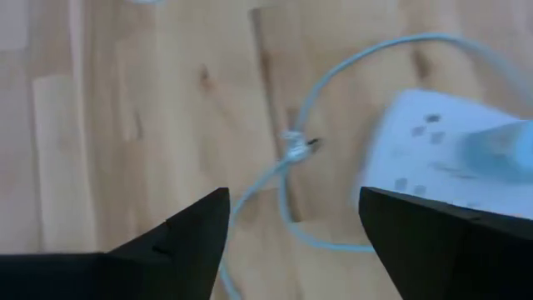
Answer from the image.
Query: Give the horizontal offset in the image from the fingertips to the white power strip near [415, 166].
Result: 85 mm right
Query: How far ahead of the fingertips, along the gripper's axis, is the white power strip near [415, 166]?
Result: roughly 66 mm
